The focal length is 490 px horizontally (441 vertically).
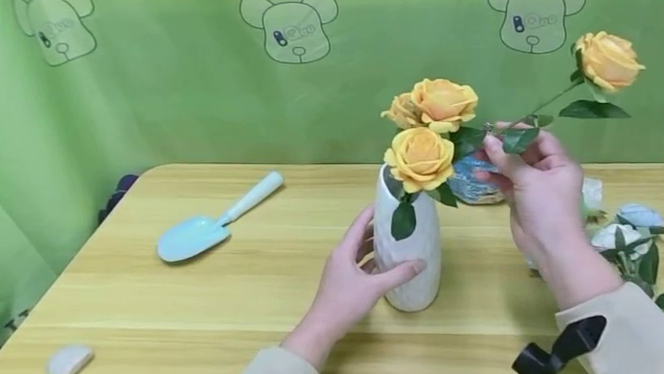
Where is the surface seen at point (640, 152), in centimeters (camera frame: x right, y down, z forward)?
(49.6, -5.8, 72.3)

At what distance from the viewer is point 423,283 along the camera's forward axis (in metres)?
0.539

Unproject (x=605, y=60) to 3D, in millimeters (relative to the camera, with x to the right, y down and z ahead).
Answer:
(196, -99, 317)

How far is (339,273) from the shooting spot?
50.0 cm

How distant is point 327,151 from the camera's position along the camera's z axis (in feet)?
2.683

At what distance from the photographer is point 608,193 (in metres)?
0.652

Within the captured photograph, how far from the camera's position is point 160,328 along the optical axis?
0.613 metres

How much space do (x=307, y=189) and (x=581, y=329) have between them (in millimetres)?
518

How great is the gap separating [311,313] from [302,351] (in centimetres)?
3.8

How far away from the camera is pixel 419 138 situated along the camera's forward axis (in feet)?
1.283

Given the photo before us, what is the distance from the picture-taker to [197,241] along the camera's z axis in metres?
0.695

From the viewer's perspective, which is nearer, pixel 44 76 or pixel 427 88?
pixel 427 88

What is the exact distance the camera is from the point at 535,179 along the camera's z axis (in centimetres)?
37.3

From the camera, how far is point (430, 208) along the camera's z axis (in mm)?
477

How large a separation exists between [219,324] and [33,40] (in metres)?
0.437

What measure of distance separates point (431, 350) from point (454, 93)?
0.315 m

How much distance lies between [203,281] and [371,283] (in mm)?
261

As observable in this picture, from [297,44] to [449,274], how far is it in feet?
1.280

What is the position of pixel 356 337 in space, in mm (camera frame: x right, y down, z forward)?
(30, 183, 573)
